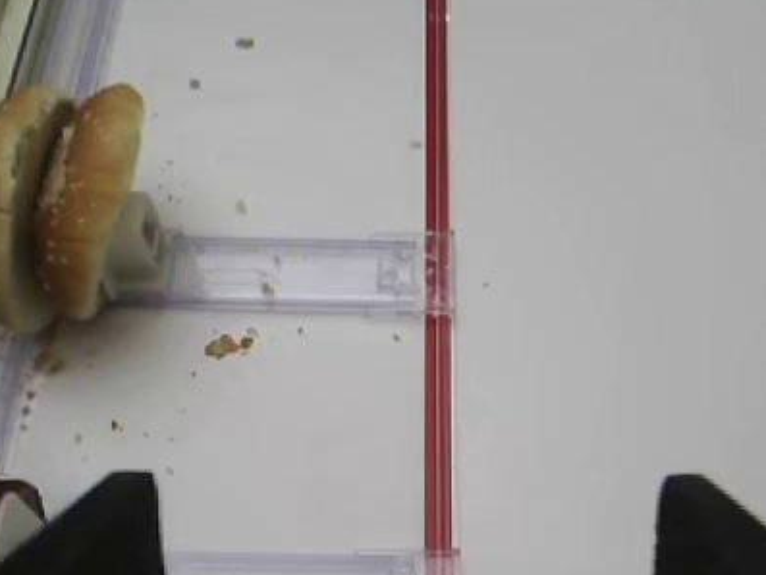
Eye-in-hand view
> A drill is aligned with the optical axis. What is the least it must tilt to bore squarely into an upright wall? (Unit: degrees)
59 degrees.
